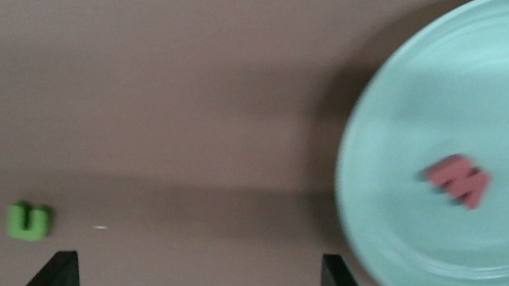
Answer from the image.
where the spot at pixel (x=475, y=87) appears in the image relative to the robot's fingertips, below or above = above
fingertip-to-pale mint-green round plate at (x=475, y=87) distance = 18.0 centimetres
